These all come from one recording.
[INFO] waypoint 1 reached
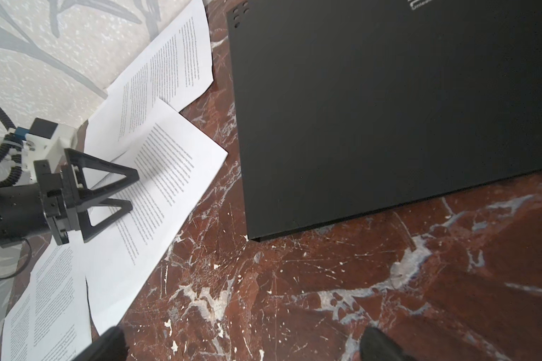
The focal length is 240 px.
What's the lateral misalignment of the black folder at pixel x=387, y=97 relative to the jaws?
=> Something like 123 mm to the right.
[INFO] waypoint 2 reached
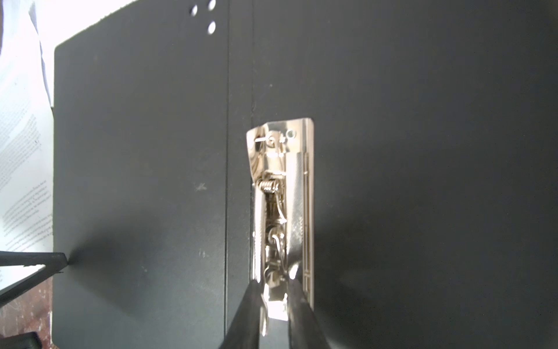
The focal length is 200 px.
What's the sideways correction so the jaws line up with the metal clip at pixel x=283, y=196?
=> Should be 7 mm to the right.
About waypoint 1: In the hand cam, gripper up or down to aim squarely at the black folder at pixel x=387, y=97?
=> Up, toward the black folder at pixel x=387, y=97.
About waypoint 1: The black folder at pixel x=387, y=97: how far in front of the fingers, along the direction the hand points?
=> Something like 147 mm.
